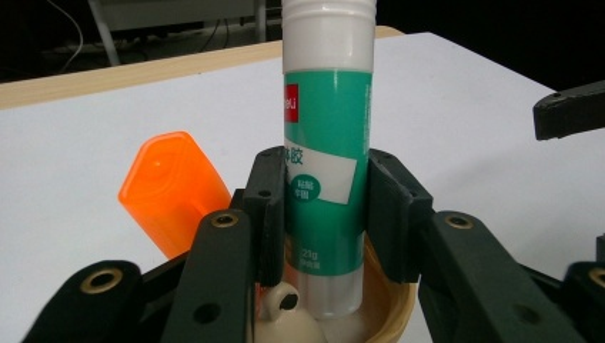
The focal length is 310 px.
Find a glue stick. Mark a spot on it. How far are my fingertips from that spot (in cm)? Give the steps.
Where the fingertips would meet: at (330, 177), depth ≈ 11.2 cm
Glue stick: at (328, 25), depth ≈ 8.6 cm
Ahead = object depth − fingertip depth = 8.6 − 11.2 = -2.6 cm
Right of the fingertips ≈ -0.3 cm
Down from the fingertips ≈ -4.3 cm
Distance = √(ahead² + right² + down²) = √((-2.6)² + (-0.3)² + (-4.3)²) = 5.0 cm
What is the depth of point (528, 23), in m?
0.747
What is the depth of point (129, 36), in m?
1.718
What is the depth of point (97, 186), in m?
0.228
